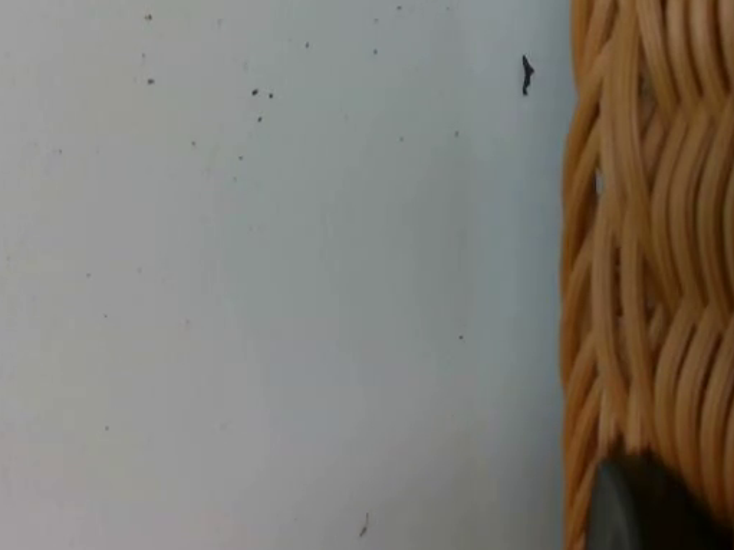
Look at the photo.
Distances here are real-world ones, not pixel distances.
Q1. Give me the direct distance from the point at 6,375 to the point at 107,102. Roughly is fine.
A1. Around 5cm, point to point.

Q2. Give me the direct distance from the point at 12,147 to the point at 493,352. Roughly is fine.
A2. Around 12cm, point to point.

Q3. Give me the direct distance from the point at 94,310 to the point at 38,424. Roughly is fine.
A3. Around 2cm, point to point.

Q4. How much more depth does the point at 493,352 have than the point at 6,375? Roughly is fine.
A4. Depth difference is 6cm.

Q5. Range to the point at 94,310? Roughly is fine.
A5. 17cm or so.

